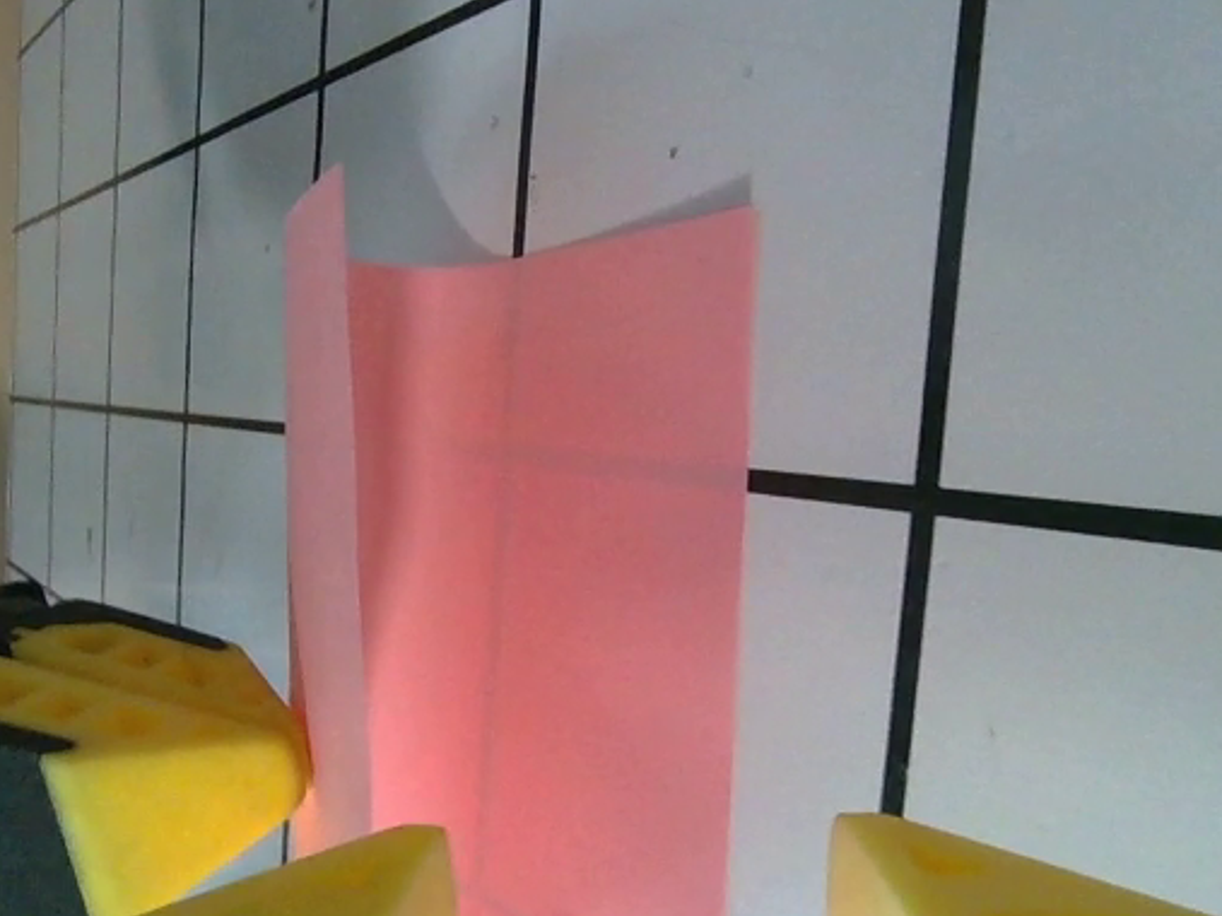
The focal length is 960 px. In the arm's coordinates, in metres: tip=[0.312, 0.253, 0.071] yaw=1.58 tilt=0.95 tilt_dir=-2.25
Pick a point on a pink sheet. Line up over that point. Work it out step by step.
Pink sheet: pixel (543, 410)
Going straight down, the gripper lands at: (943, 783)
Offset right in the image ≈ -0.084 m
Offset up in the image ≈ 0.066 m
Image right, in the arm's axes = (cos(yaw), sin(yaw)) = (cos(1.58), sin(1.58)) = (-0.009, 1.000)
Image up, in the arm's axes = (-sin(yaw), cos(yaw)) = (-1.000, -0.009)
Move = offset right × image right + offset up × image up = -0.084 × (-0.009, 1.000) + 0.066 × (-1.000, -0.009) = (-0.065, -0.085) m
Goal = tip + move = (0.312, 0.253) + (-0.065, -0.085) = (0.247, 0.168) m
Distance to move = √((-0.065)² + (-0.085)²) = 0.107 m
Lined up to begin with (within 0.02 m)? 0.107 ≥ 0.02, so no
